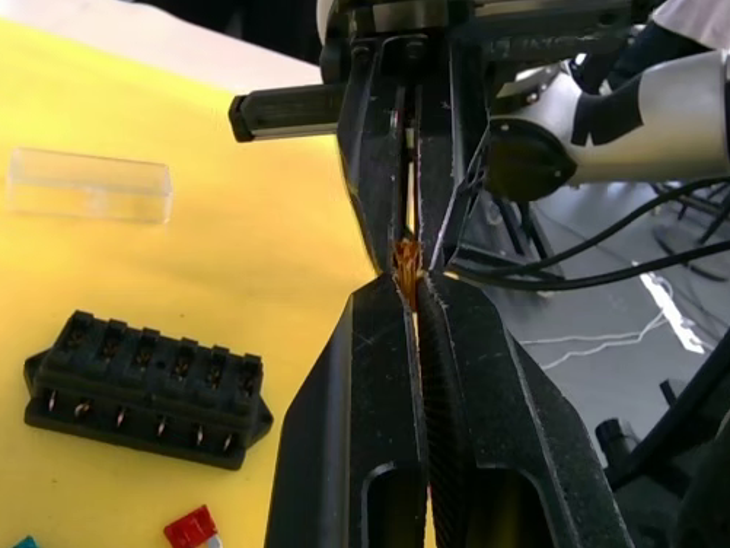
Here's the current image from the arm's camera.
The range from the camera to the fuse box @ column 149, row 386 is 0.233 m.
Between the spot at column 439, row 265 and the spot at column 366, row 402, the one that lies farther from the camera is the spot at column 439, row 265.
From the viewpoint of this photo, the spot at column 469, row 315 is 0.078 m away.
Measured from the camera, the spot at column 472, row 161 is 0.118 m away.
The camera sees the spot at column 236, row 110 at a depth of 0.199 m.
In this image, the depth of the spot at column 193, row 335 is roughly 0.298 m.
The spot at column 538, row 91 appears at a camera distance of 0.321 m.
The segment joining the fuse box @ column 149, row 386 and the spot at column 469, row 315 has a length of 0.190 m.
